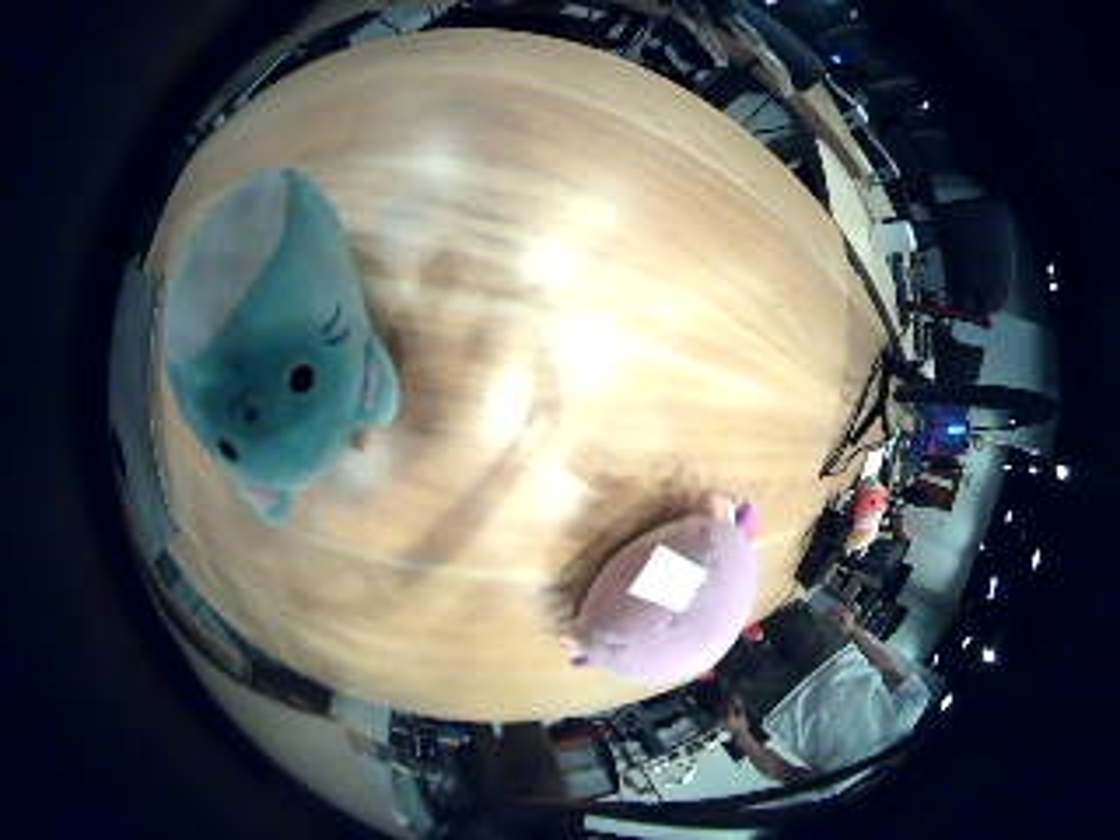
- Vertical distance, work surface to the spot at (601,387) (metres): 0.00
